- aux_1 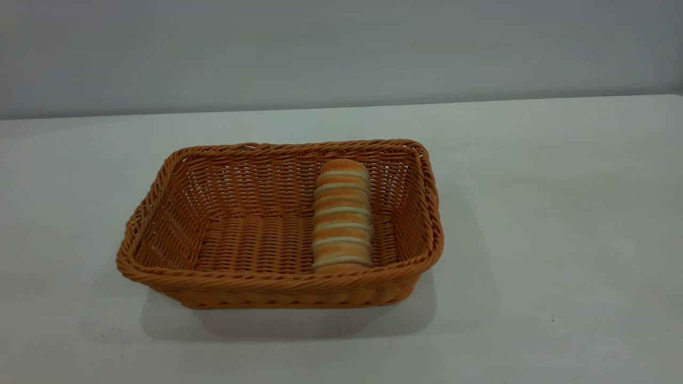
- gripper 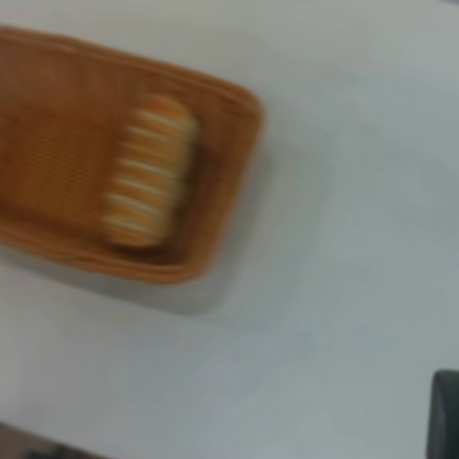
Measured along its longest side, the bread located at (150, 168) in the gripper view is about 0.143 meters.
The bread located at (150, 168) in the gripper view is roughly 0.071 meters across.
